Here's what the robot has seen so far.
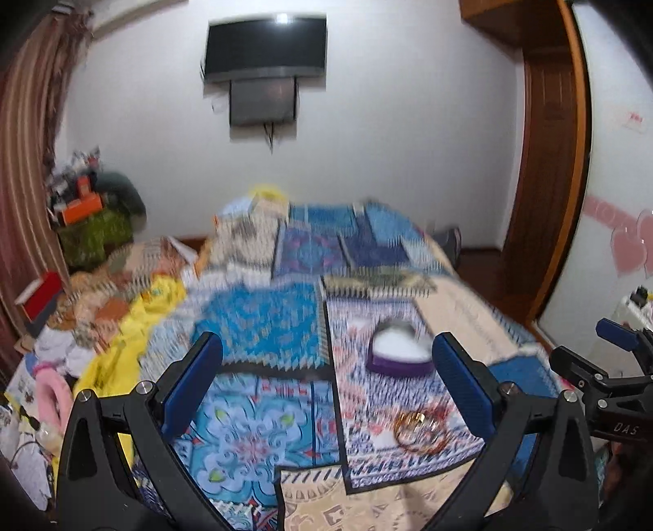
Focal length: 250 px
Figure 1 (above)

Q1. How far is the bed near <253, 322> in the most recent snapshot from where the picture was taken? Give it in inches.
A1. The depth is 15.2 in.

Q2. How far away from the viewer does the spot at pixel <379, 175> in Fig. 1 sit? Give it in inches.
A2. Depth: 62.9 in.

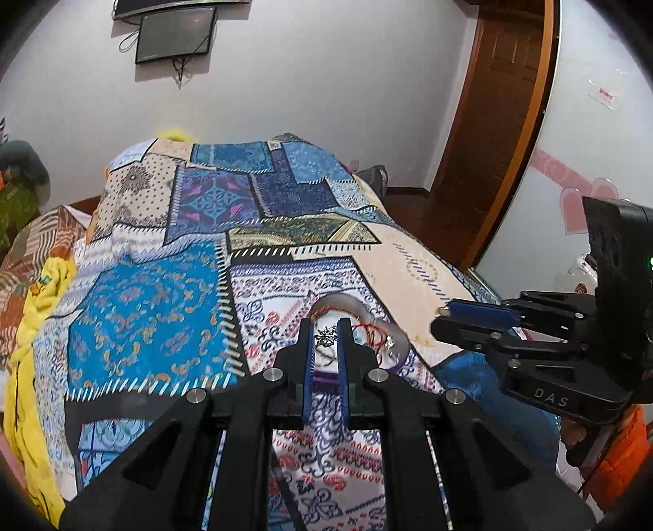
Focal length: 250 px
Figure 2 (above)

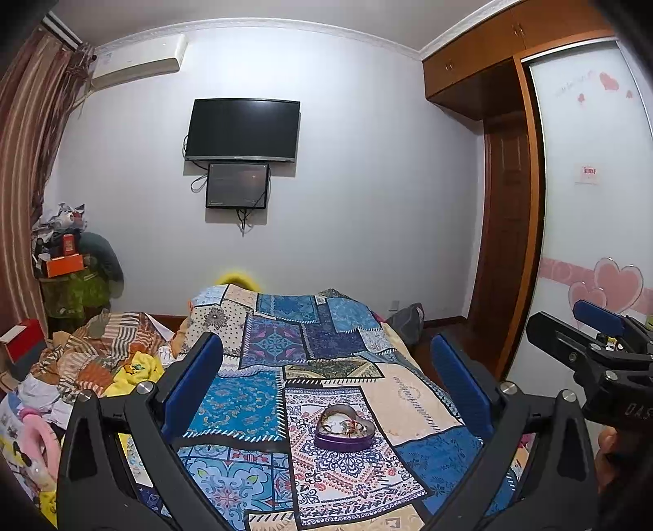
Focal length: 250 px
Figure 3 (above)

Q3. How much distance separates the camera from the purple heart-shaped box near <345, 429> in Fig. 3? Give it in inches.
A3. Its depth is about 13.9 in.

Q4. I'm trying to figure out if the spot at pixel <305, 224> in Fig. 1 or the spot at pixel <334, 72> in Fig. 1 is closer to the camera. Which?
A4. The spot at pixel <305, 224> in Fig. 1 is closer to the camera.

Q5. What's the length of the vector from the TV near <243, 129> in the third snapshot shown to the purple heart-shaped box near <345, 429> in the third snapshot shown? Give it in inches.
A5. roughly 64.0 in

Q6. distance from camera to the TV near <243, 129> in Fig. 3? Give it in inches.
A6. Roughly 54.1 in from the viewpoint.

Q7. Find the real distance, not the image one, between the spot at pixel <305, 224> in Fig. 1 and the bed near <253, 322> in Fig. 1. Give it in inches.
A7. Just about 21.1 in.

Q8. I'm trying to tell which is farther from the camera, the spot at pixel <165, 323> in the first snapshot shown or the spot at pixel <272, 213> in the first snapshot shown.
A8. The spot at pixel <272, 213> in the first snapshot shown is farther.

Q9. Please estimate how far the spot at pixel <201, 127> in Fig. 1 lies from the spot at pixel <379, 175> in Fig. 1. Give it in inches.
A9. About 47.9 in, straight-line.

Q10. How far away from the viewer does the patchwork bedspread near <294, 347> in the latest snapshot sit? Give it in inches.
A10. 29.9 in or so.

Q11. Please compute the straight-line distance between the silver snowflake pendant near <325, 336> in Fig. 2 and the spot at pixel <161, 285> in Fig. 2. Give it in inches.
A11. About 8.2 in.

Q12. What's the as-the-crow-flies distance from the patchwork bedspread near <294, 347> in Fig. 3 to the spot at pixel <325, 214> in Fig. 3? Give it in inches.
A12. I'd say 44.3 in.

